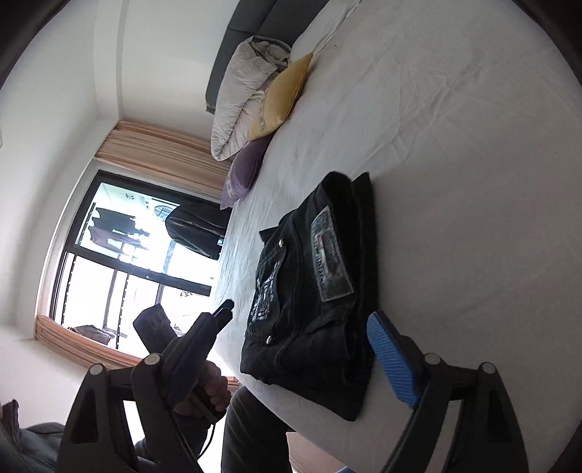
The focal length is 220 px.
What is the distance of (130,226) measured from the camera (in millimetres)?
2454

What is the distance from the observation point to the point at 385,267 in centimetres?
16.0

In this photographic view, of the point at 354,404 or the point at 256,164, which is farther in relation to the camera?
the point at 256,164

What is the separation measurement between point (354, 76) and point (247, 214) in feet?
2.180

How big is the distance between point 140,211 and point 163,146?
96.8 cm

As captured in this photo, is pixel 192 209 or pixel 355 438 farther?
pixel 192 209

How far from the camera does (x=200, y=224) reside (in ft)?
6.625

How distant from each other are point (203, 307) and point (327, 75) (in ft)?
10.593

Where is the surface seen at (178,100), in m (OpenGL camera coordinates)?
(-1.359, 1.804, -1.940)

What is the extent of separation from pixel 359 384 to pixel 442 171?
0.541 feet

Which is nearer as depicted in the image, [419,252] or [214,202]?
[419,252]

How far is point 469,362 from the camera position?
0.076m

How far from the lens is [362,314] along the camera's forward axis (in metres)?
0.156

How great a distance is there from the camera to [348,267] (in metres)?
0.177

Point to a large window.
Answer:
[127,262]

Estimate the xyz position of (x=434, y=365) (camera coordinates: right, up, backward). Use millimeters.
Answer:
(53, -42, -63)

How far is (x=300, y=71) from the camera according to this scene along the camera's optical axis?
74.6cm

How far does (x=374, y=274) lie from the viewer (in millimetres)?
168
